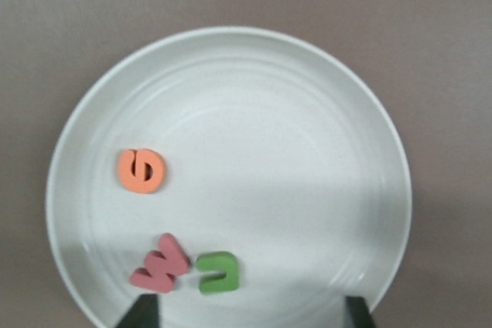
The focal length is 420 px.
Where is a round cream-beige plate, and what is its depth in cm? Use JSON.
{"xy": [290, 118], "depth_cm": 24.3}
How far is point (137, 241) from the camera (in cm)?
24.6
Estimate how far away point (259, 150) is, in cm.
24.5
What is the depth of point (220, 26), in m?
0.237
